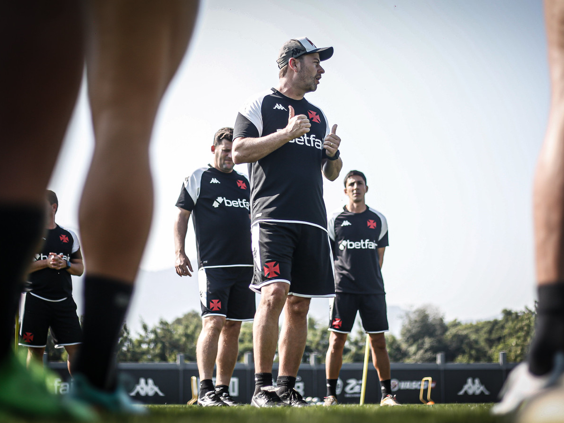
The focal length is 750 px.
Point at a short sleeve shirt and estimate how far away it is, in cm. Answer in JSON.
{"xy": [287, 162], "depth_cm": 345.0}
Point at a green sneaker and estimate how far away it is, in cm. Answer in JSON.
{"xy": [104, 397], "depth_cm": 140.0}
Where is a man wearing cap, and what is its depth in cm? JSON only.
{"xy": [287, 212], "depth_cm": 335.5}
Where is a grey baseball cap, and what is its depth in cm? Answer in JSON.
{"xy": [301, 50], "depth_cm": 369.7}
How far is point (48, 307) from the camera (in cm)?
498.4
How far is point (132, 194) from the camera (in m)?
1.457
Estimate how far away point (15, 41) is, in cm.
135.2
